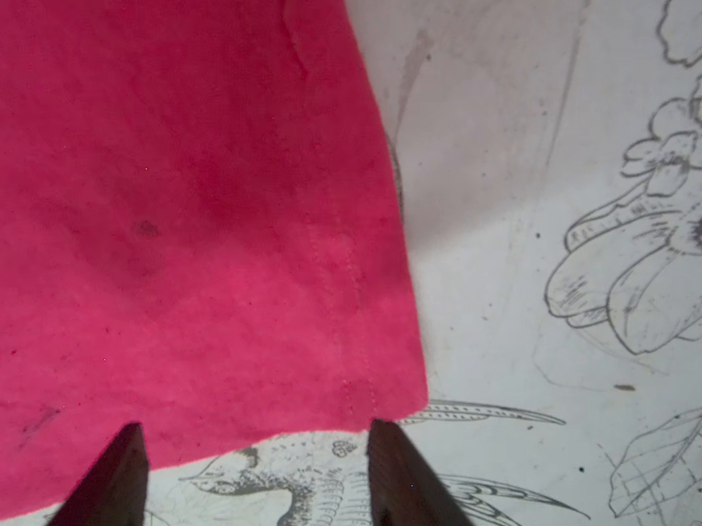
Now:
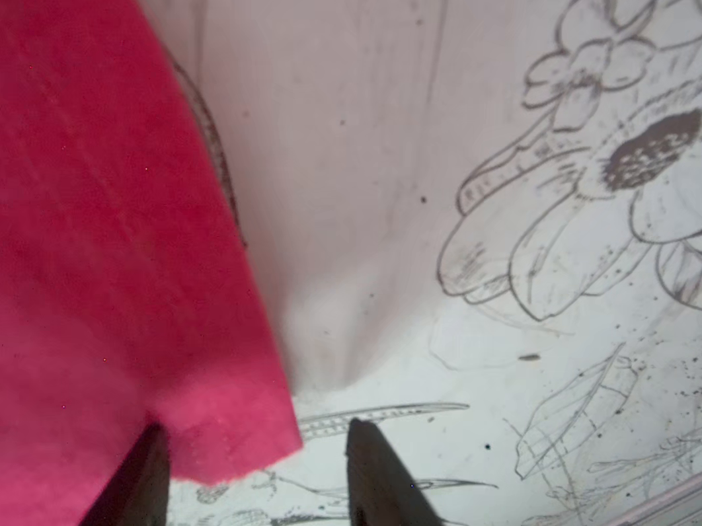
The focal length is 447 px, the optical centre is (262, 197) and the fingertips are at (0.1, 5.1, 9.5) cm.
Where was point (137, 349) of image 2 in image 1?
[326, 311]
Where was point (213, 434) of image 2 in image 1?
[363, 390]
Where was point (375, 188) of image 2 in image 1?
[502, 223]
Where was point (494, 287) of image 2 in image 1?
[593, 315]
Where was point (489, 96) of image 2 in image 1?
[594, 165]
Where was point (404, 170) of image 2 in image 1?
[524, 211]
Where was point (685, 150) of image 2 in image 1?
out of view
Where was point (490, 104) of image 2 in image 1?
[594, 171]
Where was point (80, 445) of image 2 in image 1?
[269, 379]
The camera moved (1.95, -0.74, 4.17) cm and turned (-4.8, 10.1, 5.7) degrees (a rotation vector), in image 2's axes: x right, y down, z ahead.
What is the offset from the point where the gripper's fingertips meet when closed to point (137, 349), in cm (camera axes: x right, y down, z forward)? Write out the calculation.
Match in image 1: (326, 311)
Lens distortion: small
Corrected for the turn = (326, 311) rotated by (4.8, -10.1, -5.7) degrees = (255, 268)
Shift in x = 255 - 137 = 118 px
Pixels from centre = 255 - 262 = -7 px
Depth = (focal length * move right - pixels from centre * move ahead) / shift = (447 * 1.95 - (-7) * 4.17) / 118 = (871.65 - (-29.19)) / 118 = 900.84 / 118 = 7.6 cm
Right of the camera: about -2.1 cm
Down from the camera: about 2.4 cm
From the fingertips = (right, down, depth) - fingertips = (-2.1, 2.4, 7.6) - (0.1, 5.1, 9.5) = (-2.2, -2.7, -1.9) cm
Would closing now pinch that exact spot? no
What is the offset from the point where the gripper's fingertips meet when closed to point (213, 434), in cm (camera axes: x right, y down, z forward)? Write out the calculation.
Match in image 1: (363, 390)
Lens distortion: small
Corrected for the turn = (363, 390) rotated by (4.8, -10.1, -5.7) degrees = (296, 336)
Shift in y = 336 - 434 = -98 px
Pixels from centre = 336 - 197 = 139 px
Depth = (focal length * move down - pixels from centre * move ahead) / shift = (447 * (-0.74) - 139 * 4.17) / (-98) = (-330.78 - 579.63) / (-98) = -910.41 / (-98) = 9.3 cm
Right of the camera: about -1.0 cm
Down from the camera: about 4.6 cm
From the fingertips = (right, down, depth) - fingertips = (-1.0, 4.6, 9.3) - (0.1, 5.1, 9.5) = (-1.1, -0.5, -0.2) cm
Would closing now pinch that exact spot? yes
